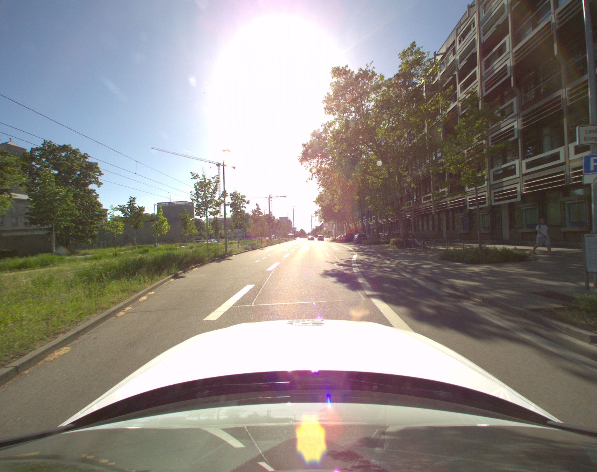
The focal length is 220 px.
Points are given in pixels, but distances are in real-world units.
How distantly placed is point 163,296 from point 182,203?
71.4 meters

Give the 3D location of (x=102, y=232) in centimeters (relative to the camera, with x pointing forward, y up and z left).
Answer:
(4265, 32, 3825)

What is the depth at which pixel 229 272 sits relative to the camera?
976cm

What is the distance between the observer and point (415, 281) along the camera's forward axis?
7.14 m

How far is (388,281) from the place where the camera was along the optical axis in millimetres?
7171

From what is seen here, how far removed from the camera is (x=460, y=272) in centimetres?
775

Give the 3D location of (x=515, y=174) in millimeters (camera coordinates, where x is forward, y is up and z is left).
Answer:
(14643, 3872, -13937)

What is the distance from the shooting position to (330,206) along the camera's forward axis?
54989mm

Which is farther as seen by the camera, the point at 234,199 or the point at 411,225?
the point at 411,225

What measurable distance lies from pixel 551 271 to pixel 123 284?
42.3 ft

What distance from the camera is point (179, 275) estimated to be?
29.5ft

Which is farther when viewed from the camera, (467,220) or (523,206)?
(467,220)

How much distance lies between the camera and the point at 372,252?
715 inches

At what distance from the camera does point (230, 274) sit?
919cm

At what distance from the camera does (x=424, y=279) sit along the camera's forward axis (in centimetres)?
730

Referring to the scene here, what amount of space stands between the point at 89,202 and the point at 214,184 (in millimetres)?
32296

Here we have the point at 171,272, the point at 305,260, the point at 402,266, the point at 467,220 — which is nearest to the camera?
the point at 171,272

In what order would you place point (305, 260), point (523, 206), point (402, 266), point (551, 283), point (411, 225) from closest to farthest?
point (551, 283) < point (402, 266) < point (305, 260) < point (523, 206) < point (411, 225)

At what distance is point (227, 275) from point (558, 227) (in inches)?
738

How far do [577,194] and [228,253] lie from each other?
21.7 meters

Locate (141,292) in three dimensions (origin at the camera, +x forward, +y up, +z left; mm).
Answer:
(5993, -1528, 4318)

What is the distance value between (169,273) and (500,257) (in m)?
13.8

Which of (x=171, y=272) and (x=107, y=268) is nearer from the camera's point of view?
(x=107, y=268)
